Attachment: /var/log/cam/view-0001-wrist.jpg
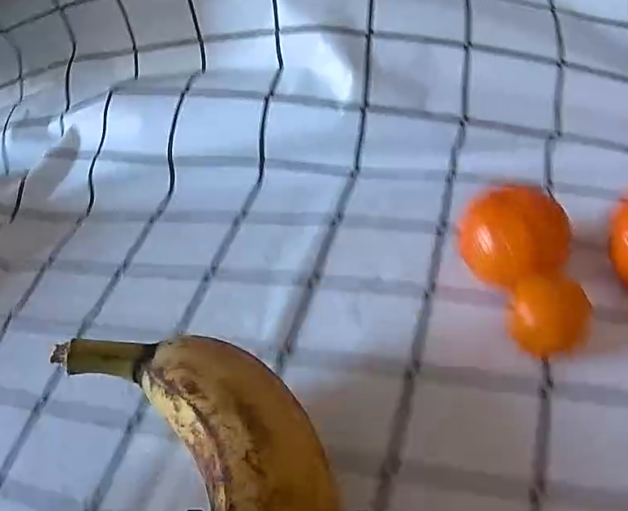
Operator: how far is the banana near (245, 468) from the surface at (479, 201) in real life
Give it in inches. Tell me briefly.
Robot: Looks like 5.7 inches.
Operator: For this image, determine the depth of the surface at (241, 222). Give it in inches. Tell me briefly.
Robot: 11.2 inches from the camera.
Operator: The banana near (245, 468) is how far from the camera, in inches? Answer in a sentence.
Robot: It's about 4.5 inches away.
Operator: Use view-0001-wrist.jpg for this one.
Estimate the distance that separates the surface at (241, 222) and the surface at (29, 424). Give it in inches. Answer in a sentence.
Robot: The distance is about 5.2 inches.
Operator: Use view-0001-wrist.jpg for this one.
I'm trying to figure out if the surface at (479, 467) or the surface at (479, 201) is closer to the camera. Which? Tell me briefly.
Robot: The surface at (479, 467), I think.
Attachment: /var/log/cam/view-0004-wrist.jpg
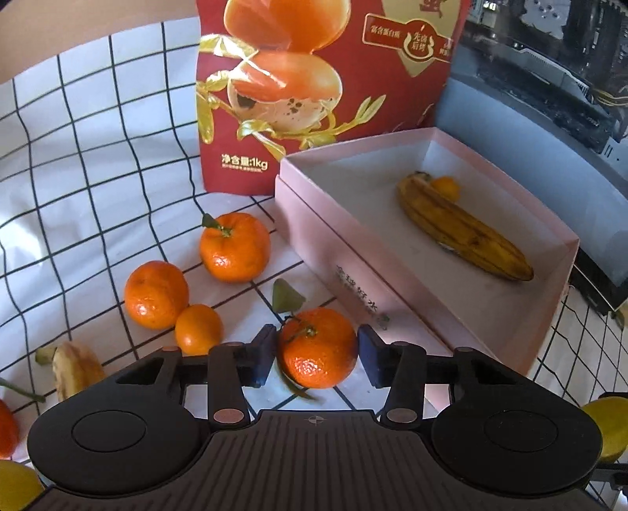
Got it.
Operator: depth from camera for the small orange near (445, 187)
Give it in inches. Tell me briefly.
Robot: Around 10.4 inches.
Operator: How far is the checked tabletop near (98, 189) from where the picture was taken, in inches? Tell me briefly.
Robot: 7.1 inches.
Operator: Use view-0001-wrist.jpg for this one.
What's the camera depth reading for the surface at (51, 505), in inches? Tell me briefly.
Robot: 7.3 inches, roughly.
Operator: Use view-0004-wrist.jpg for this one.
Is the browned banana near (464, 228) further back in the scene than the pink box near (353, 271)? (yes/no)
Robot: Yes
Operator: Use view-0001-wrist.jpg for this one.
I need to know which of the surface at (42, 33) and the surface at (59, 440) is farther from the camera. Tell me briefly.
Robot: Probably the surface at (42, 33).
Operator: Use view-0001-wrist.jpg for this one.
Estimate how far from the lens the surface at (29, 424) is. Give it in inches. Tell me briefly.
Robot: Around 8.5 inches.
